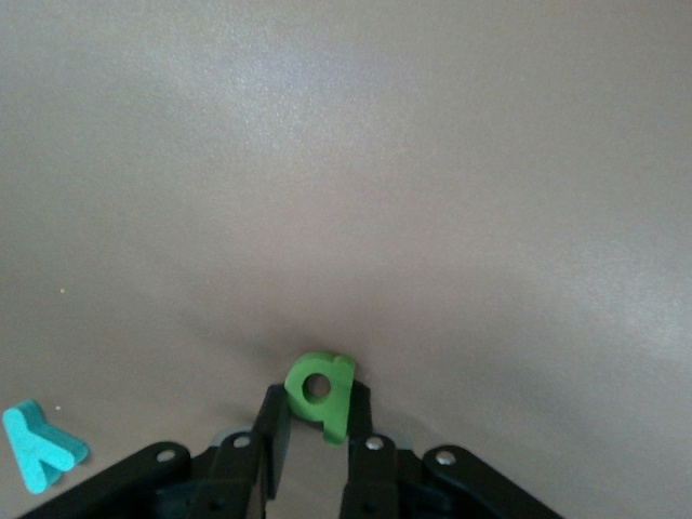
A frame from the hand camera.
How far away does pixel (576,155) sit from the point where this was shot?
(a) 474 millimetres
(b) 263 millimetres
(c) 146 millimetres
(d) 852 millimetres
(c) 146 millimetres
How far apart, point to point, are pixel (217,424) and pixel (418,438)?
(a) 148 millimetres
(b) 78 millimetres
(b) 78 millimetres
Estimate the distance from the camera to pixel (284,310).
(a) 343 millimetres
(b) 156 millimetres
(b) 156 millimetres
